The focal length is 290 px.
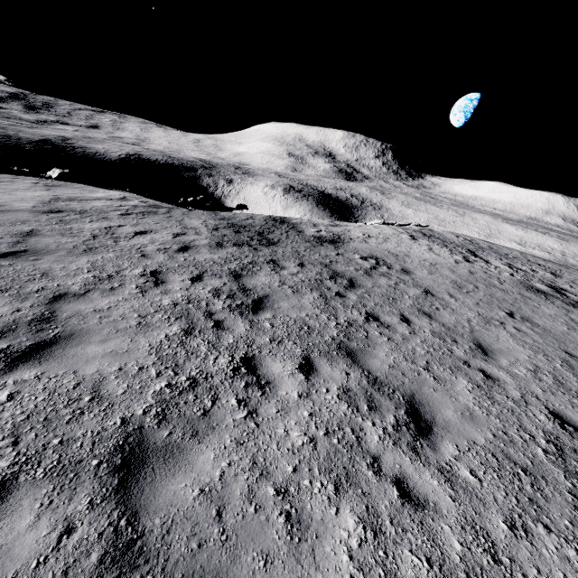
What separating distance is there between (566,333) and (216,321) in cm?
1147

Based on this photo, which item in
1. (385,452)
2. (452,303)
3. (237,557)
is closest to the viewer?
(237,557)

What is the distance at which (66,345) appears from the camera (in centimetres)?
446

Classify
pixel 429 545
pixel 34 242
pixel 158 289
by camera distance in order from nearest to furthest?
pixel 429 545 < pixel 158 289 < pixel 34 242

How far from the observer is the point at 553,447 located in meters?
4.59

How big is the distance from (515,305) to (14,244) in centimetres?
1648

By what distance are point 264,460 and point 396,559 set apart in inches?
61.9

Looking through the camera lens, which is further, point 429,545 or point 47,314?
point 47,314

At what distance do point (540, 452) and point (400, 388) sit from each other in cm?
213

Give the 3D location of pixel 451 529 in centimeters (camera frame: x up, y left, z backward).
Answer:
(-255, -172, -307)

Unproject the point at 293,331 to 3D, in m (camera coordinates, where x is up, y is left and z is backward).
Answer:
(-0.92, -0.11, -6.23)

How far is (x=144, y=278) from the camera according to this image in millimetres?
7129

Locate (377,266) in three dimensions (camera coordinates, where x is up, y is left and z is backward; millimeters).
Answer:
(959, -3816, -12523)

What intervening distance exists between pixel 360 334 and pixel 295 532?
449 cm

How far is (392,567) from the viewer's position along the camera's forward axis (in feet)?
8.71

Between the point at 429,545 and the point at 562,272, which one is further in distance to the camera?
the point at 562,272

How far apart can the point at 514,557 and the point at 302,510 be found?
2.18 m

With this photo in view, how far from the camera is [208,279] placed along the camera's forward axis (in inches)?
309

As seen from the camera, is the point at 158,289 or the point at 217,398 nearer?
the point at 217,398

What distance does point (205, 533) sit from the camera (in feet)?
8.55

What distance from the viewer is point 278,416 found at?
404 centimetres

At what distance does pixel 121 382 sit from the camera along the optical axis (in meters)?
4.00

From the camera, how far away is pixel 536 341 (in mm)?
8461
